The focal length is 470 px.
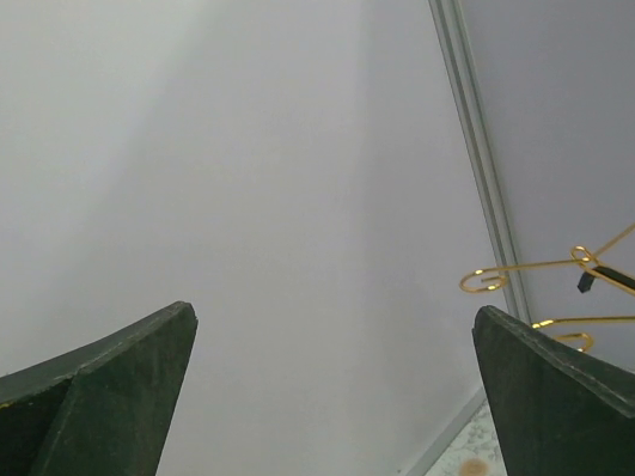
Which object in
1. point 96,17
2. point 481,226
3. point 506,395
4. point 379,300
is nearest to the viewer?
point 506,395

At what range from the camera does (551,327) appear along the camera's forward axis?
810 mm

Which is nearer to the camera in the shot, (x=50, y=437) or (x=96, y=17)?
(x=50, y=437)

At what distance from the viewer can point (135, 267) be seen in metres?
0.438

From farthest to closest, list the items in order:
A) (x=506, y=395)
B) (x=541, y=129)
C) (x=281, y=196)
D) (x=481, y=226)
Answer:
(x=481, y=226) > (x=541, y=129) > (x=281, y=196) > (x=506, y=395)

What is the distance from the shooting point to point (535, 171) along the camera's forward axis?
0.719 metres

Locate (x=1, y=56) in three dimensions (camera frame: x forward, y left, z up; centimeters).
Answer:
(39.4, 25.7, 14.7)

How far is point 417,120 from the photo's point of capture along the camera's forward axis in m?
0.688

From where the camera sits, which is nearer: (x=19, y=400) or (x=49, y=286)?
(x=19, y=400)

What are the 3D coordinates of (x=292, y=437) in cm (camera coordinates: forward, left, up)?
(53.5, 2.9, -23.3)

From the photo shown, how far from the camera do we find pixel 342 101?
0.601 meters

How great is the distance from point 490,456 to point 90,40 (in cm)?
67.8

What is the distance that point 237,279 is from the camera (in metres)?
0.499

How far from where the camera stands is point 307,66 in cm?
57.0

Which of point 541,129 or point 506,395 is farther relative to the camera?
point 541,129

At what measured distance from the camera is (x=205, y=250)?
47.9 centimetres

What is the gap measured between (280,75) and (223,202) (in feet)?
0.554

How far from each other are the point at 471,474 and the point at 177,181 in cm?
52.5

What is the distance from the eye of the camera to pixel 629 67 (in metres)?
0.574

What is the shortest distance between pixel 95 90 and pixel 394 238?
40.1 cm

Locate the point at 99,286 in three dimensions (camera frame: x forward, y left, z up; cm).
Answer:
(41.9, 19.3, -4.3)

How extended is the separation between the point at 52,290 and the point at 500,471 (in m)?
0.565

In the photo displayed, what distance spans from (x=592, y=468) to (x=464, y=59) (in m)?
0.739
